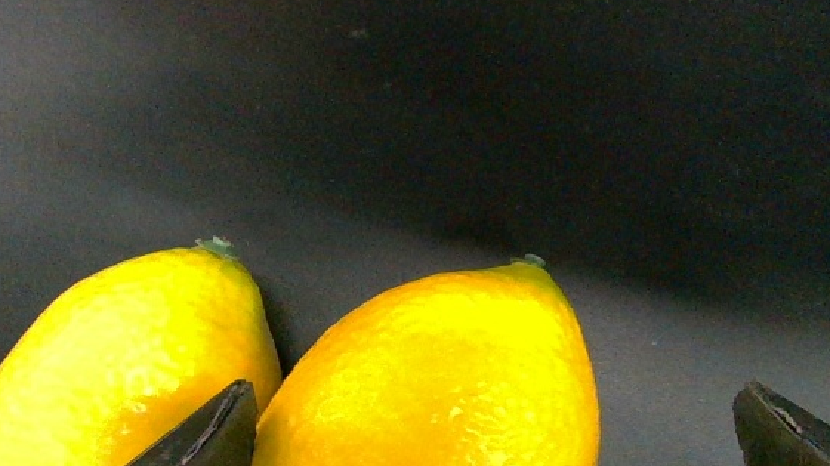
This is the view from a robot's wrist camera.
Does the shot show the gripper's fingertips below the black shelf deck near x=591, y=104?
yes
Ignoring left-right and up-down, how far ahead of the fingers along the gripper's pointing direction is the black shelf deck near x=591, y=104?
7.5 cm
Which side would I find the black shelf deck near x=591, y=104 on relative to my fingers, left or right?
right
